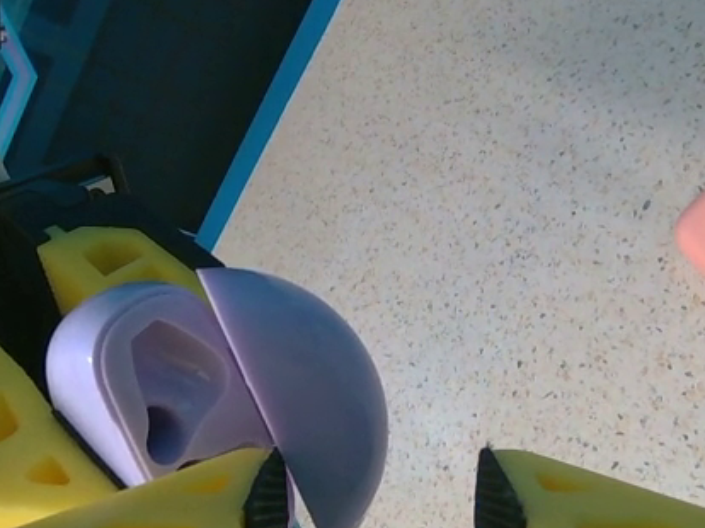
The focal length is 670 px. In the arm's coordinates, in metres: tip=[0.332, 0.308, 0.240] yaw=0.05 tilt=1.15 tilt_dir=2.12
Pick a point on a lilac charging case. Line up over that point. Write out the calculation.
Lilac charging case: pixel (166, 378)
Spot straight below the gripper: (386, 481)
Gap right in the picture ~ -0.019 m
Gap up in the picture ~ 0.014 m
Picture right, in the arm's axes = (cos(yaw), sin(yaw)) = (cos(0.05), sin(0.05)) = (0.999, 0.050)
Picture up, in the arm's axes = (-sin(yaw), cos(yaw)) = (-0.050, 0.999)
Move = gap right * picture right + gap up * picture up = -0.019 * (0.999, 0.050) + 0.014 * (-0.050, 0.999) = (-0.020, 0.013) m
Goal = tip + move = (0.332, 0.308) + (-0.020, 0.013) = (0.312, 0.321) m
Distance to move = sqrt((-0.020)**2 + 0.013**2) = 0.024 m
Already lined up (within 0.02 m)? 0.024 >= 0.02, so no
